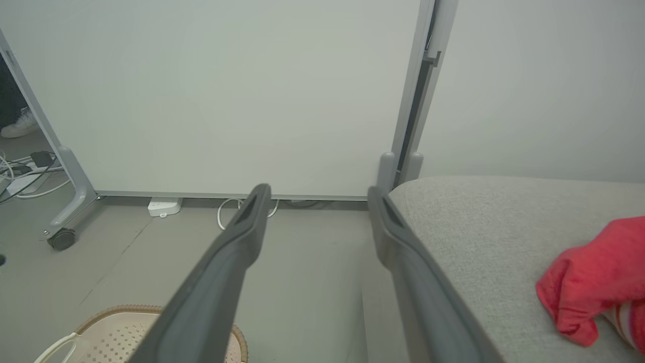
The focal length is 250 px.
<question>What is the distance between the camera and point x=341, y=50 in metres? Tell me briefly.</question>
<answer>Roughly 0.543 m from the viewpoint.</answer>
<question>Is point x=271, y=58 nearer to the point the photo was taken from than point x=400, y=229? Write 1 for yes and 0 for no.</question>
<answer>0</answer>
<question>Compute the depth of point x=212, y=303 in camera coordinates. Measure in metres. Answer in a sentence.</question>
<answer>Its depth is about 0.060 m.</answer>
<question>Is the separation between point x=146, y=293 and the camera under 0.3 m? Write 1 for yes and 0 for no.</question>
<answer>0</answer>
